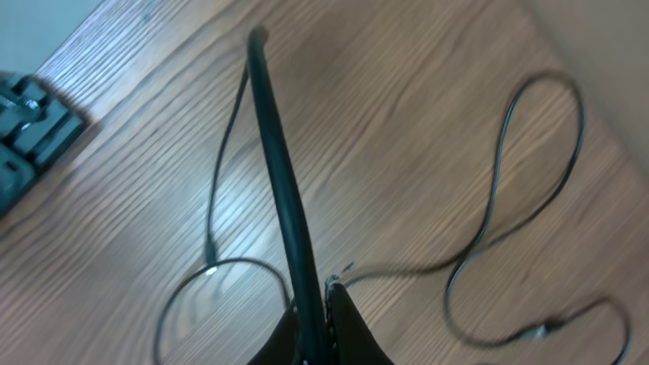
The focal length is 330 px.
| depth diff the spot at pixel (458, 334) - the spot at pixel (432, 103) | 6.1 centimeters |
| depth of the spot at pixel (246, 114) | 32.7 centimeters |
| range to the spot at pixel (146, 179) | 31.9 centimeters |
| distance from camera to the spot at pixel (447, 86) | 36.4 centimeters |
